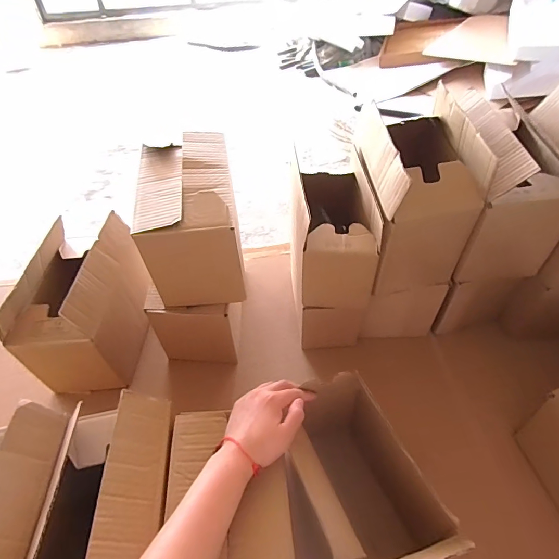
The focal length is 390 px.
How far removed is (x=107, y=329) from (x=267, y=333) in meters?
0.291

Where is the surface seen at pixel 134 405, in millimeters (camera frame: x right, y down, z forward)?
(-174, 150, 468)

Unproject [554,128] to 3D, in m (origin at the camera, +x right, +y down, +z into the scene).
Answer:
(0.405, -0.222, 0.577)

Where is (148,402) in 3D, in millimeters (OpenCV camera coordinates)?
(-162, 151, 481)

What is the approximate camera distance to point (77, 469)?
0.459 metres

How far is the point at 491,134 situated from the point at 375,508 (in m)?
0.545

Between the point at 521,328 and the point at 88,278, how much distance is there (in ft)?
2.499

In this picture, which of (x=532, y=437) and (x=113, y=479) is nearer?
(x=113, y=479)

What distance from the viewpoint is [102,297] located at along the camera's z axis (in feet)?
1.979

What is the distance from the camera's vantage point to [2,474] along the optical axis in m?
0.409

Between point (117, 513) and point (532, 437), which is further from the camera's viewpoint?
point (532, 437)

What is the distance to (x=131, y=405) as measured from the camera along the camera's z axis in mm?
465

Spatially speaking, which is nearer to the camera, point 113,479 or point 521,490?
point 113,479

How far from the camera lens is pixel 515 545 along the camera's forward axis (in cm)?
51.3

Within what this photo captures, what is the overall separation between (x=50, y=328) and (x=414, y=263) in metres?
0.551

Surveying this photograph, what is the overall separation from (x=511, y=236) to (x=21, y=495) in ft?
2.374

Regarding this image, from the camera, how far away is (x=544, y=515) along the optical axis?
0.533m

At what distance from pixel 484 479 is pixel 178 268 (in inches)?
20.74

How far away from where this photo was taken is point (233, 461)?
1.353ft

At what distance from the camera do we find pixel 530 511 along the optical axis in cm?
53.7

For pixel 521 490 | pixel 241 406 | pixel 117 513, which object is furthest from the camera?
pixel 521 490

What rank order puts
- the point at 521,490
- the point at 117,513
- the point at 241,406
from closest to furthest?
the point at 117,513
the point at 241,406
the point at 521,490

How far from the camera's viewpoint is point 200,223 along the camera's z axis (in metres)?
0.503
